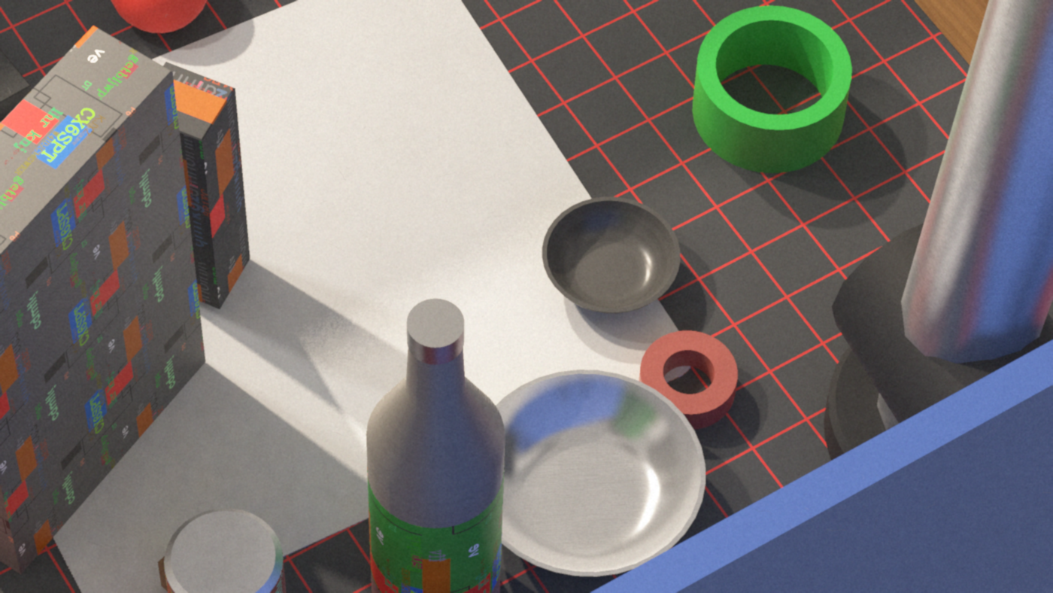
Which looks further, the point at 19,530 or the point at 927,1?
the point at 927,1

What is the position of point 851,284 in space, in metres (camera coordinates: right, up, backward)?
(0.190, 0.007, -1.903)

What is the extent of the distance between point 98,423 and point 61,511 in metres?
0.061

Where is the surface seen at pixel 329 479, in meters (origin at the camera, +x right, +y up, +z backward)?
(-0.119, -0.111, -1.966)

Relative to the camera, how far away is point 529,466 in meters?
1.970

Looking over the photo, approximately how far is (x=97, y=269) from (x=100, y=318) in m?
0.047

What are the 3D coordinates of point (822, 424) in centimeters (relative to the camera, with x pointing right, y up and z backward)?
(18.2, -7.9, -199.6)

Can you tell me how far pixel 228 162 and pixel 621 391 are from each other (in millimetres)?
276

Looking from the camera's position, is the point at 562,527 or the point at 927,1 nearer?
the point at 562,527

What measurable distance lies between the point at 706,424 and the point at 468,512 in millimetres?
260

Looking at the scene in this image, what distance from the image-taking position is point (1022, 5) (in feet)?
5.276

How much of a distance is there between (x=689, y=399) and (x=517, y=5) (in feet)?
1.099

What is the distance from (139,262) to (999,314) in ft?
1.597

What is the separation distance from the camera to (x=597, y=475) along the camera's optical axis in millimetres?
1968

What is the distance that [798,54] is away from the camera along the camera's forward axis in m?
2.127

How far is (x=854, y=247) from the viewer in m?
2.068

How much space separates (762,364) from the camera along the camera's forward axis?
2019 mm

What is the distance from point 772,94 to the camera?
2.132m

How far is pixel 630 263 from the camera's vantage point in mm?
2051

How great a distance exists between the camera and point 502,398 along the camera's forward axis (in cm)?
196.1

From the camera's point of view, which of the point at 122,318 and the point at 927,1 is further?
the point at 927,1
